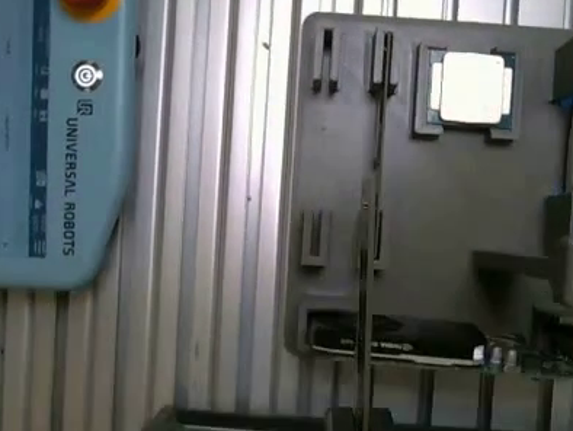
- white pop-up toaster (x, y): Not in the image
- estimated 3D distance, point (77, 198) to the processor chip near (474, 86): 24.6 cm
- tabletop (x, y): (213, 334)
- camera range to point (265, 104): 37.8 cm
